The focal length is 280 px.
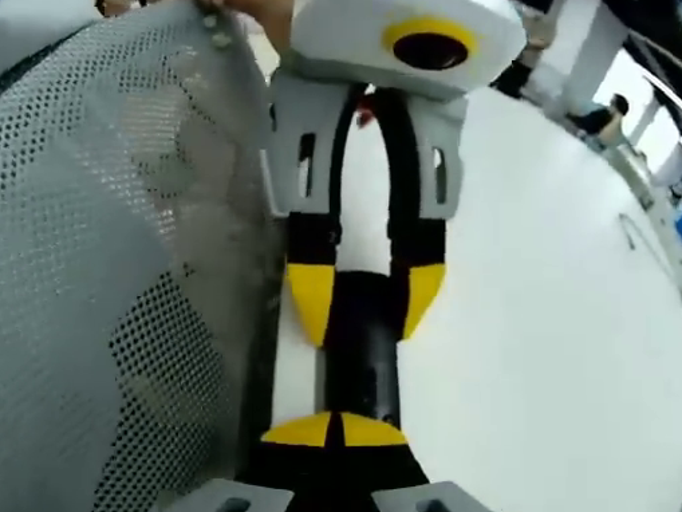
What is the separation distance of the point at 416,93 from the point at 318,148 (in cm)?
4.7

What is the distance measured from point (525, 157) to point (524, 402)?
0.370 metres

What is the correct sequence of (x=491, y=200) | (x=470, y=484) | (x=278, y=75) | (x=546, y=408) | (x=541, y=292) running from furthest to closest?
(x=491, y=200) > (x=541, y=292) > (x=546, y=408) > (x=470, y=484) > (x=278, y=75)

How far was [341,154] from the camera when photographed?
0.365 feet

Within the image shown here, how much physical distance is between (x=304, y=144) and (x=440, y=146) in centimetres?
5.8

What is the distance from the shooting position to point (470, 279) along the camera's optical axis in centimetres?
19.7

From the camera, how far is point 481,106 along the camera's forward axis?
1.452 feet

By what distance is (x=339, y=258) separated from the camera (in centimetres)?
18.5

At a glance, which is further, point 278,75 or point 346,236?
point 346,236

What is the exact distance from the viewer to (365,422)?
0.090 metres

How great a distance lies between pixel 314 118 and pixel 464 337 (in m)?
0.157

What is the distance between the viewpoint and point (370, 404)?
0.385ft

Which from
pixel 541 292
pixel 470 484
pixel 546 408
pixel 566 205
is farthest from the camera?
pixel 566 205

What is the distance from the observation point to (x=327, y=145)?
103 mm

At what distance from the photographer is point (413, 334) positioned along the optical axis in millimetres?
164

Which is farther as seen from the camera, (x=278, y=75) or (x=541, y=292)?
(x=541, y=292)

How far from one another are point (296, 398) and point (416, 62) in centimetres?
15.1

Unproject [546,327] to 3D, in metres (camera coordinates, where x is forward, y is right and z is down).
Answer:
(0.187, 0.173, 0.057)

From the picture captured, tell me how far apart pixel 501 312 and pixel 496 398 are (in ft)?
0.215

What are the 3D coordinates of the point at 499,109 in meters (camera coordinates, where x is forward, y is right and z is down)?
(0.472, 0.334, -0.315)

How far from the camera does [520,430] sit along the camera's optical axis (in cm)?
13.6

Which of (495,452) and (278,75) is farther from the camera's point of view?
(495,452)

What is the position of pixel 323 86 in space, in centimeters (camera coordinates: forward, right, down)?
(9.5, -0.6, -6.5)
